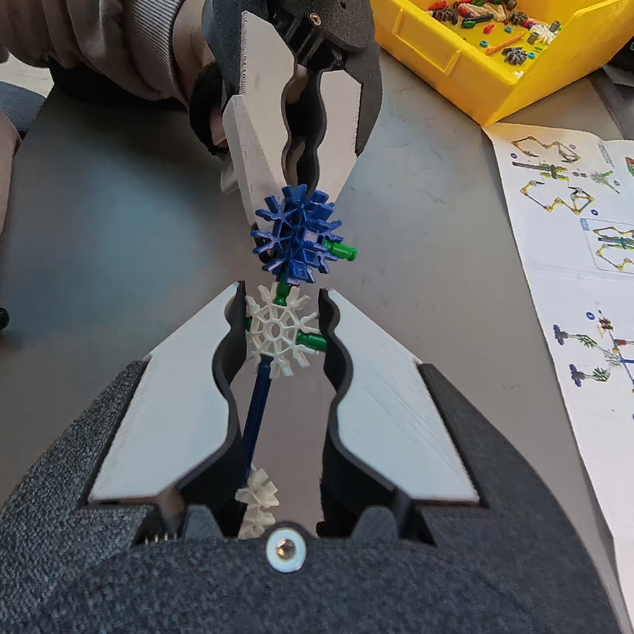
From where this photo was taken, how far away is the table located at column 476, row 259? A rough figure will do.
0.29 m.

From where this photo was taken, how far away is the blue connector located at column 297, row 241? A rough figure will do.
0.13 m.

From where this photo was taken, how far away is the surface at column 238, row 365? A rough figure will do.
0.11 m.

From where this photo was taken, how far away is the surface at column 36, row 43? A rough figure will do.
0.25 m.

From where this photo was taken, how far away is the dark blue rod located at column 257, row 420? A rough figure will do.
0.14 m.

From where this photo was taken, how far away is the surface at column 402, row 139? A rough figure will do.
0.35 m.

